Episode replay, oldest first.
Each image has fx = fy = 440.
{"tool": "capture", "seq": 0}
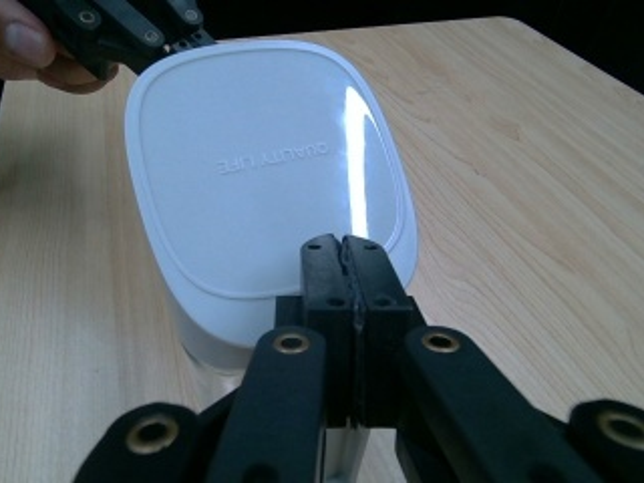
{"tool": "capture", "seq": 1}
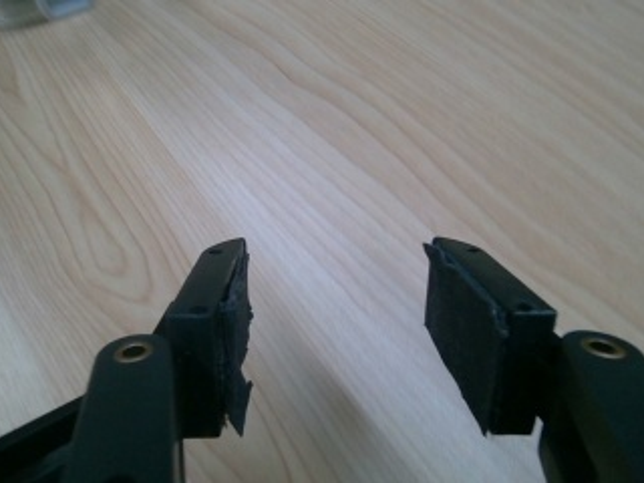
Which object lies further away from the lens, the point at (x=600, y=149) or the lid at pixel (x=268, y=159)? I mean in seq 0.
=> I'd go with the point at (x=600, y=149).
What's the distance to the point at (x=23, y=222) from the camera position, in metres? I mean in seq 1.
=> Estimated at 0.152 m.
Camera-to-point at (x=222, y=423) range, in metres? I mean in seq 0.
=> I'd estimate 0.065 m.
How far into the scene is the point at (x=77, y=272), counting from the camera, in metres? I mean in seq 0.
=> It's 0.253 m away.
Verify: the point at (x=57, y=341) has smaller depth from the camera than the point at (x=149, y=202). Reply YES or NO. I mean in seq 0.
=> NO.
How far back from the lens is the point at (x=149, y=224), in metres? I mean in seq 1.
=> 0.159 m or so.
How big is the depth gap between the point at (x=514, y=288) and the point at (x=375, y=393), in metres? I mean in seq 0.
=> About 0.194 m further away.
